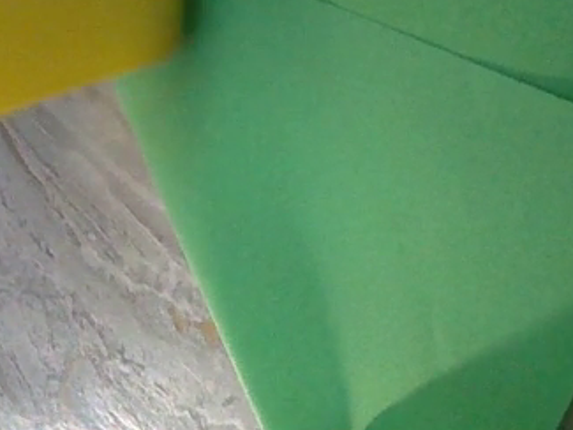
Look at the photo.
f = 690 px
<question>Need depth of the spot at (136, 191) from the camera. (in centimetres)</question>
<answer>That's 11.6 centimetres.</answer>
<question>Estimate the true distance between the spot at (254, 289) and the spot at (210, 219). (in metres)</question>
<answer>Around 0.012 metres.</answer>
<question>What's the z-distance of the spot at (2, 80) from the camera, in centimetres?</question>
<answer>7.3 centimetres from the camera.</answer>
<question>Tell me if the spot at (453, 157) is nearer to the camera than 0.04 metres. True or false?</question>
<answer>false</answer>
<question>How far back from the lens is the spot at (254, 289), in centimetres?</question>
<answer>Estimated at 9.7 centimetres.</answer>
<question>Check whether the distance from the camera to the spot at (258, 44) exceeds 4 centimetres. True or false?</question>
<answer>true</answer>
